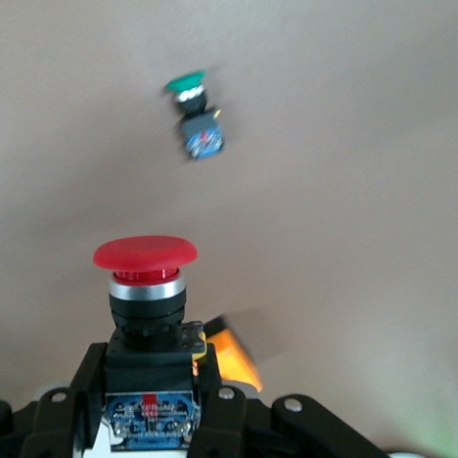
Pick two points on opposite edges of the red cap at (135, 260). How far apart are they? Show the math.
Actual size ≈ 3.9 cm
Endpoints: (93, 260), (192, 260)
Apparent size = 192 − 93 = 99 px
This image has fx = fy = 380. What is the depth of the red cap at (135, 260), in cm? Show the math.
Depth = focal length × actual size ÷ apparent size = 380 × 3.9 ÷ 99 = 15.0 cm
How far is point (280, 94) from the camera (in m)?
0.378
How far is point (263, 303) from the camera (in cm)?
47.2
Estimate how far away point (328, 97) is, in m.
0.380
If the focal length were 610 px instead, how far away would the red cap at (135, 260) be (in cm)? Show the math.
Depth = focal length × actual size ÷ apparent size = 610 × 3.9 ÷ 99 = 24.0 cm
